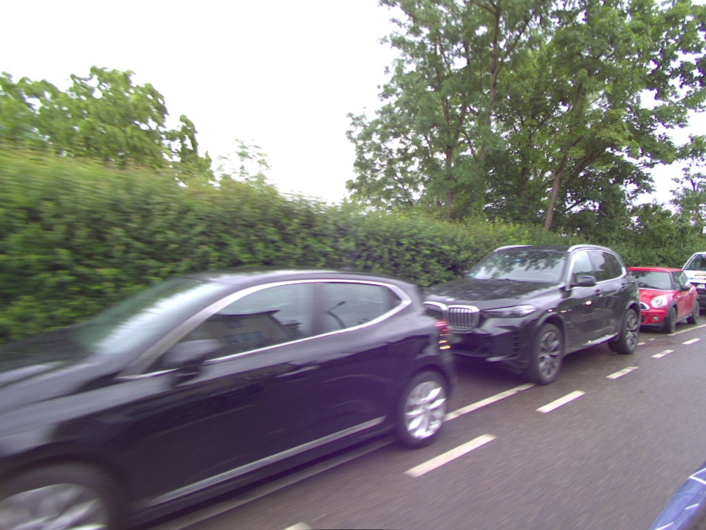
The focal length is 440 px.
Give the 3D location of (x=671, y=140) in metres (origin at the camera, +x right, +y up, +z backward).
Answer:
(9.90, 3.72, -13.62)

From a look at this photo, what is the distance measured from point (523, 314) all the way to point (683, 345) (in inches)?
189

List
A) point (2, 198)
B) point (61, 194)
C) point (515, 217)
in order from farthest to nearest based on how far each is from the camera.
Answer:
point (515, 217) > point (61, 194) > point (2, 198)

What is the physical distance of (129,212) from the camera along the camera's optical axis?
5.91 metres

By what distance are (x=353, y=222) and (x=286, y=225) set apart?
1512 millimetres

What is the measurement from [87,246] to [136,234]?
1.92 ft

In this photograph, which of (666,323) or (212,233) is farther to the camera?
(666,323)

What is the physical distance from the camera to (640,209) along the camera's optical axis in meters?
19.8

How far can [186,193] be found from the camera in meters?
7.77

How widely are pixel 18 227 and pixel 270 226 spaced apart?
332 cm

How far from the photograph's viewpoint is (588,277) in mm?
6001

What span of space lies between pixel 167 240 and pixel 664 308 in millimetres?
10032

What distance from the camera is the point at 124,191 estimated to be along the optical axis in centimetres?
575

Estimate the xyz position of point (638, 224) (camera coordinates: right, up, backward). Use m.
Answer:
(13.24, 1.83, -20.35)

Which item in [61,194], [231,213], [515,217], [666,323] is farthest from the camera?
[515,217]

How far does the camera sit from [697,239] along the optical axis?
1978 cm

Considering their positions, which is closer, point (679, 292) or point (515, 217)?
point (679, 292)

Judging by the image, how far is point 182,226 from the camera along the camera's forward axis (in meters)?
6.30

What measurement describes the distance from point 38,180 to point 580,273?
6.98 metres

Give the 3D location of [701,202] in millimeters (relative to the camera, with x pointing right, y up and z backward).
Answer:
(20567, 3578, -25859)

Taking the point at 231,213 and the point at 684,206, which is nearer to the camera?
the point at 231,213

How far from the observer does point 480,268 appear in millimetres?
7360

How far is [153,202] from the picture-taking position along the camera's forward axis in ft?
20.3
